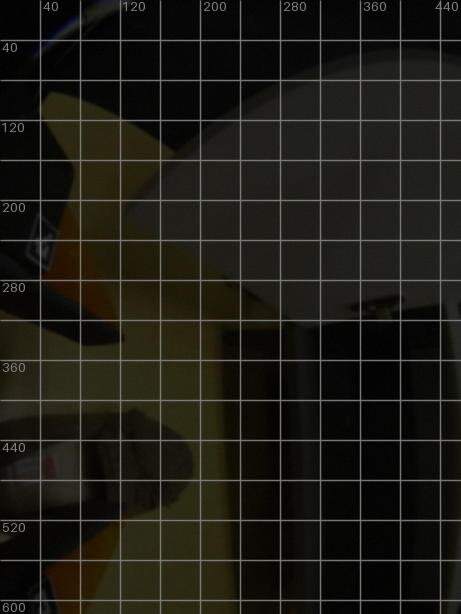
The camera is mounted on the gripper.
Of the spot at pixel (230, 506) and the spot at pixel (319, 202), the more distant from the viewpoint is the spot at pixel (230, 506).
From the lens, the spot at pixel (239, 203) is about 17.5 centimeters away.
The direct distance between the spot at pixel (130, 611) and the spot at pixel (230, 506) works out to 20.5 centimeters.
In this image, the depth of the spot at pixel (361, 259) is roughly 21.9 centimeters.
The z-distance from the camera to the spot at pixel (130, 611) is 18.3 centimeters.
